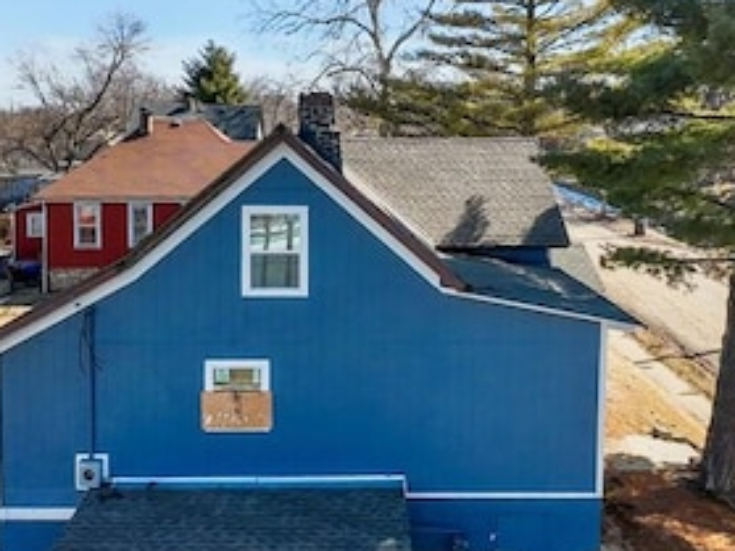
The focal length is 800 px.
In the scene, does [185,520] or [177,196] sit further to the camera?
[177,196]

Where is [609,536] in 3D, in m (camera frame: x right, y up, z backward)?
(3.62, -3.80, -12.52)

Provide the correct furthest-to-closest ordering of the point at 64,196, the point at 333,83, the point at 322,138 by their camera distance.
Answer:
the point at 333,83, the point at 64,196, the point at 322,138

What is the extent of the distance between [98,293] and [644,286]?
2281 centimetres

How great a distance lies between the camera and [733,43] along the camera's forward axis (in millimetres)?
10075

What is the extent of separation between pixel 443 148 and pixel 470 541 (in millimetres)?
7157

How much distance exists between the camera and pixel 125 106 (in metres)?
57.3

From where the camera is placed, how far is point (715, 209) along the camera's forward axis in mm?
11570

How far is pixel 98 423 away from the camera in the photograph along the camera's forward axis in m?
11.4

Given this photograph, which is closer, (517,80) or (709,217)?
(709,217)

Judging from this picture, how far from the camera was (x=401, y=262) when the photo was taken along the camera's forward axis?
36.3 feet

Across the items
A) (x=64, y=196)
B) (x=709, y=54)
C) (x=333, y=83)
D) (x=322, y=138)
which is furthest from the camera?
(x=333, y=83)

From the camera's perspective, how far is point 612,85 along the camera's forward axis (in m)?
12.5

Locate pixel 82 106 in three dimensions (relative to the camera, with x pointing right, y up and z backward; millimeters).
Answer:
(-19166, 11557, -53311)

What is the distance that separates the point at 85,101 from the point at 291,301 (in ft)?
157

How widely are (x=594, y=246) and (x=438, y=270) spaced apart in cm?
2499

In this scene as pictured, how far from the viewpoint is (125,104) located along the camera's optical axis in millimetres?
57330

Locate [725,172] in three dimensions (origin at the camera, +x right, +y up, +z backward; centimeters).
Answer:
(589, 173, -1306)

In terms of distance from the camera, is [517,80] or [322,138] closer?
[322,138]

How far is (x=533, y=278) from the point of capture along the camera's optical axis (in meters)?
12.6

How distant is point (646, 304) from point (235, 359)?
62.7 feet

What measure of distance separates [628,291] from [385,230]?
19.7 metres

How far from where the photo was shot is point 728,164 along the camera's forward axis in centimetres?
1223
